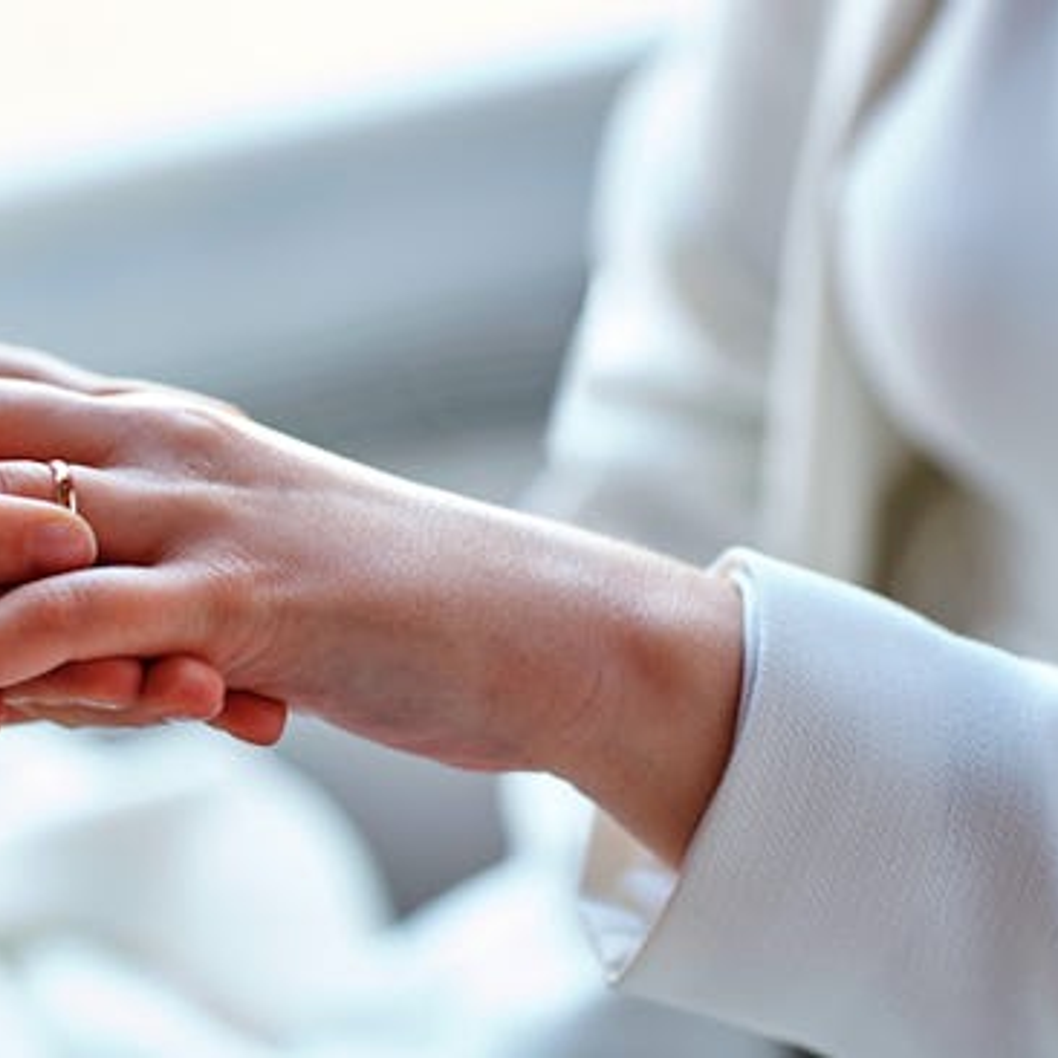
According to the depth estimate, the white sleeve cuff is 83 centimeters from the camera.
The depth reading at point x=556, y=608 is 79 centimeters.
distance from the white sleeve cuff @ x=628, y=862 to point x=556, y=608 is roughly 7 centimeters
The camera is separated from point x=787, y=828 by 79 centimeters.
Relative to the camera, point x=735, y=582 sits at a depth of 81 centimeters.
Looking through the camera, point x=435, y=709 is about 79 centimeters away.
